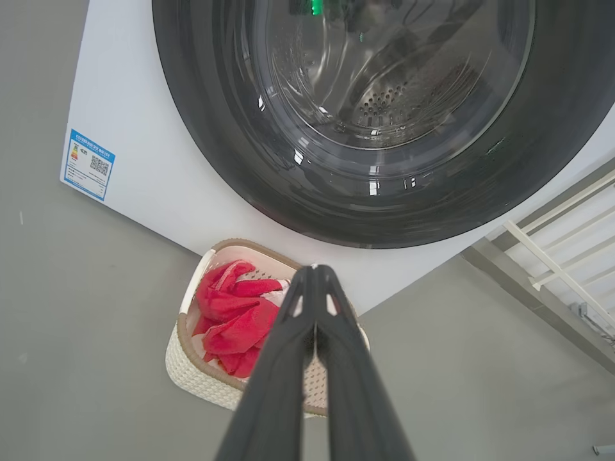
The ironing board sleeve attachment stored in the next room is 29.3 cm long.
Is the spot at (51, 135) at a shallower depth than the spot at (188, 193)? no
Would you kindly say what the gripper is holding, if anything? The gripper doesn't appear to be holding anything.
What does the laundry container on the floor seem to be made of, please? Woven-textured plastic, it seems.
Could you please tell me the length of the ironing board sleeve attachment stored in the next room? 29.3 cm
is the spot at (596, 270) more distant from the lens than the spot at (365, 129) yes
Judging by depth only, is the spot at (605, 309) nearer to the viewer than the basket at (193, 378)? no
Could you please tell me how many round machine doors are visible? There is one round machine door visible.
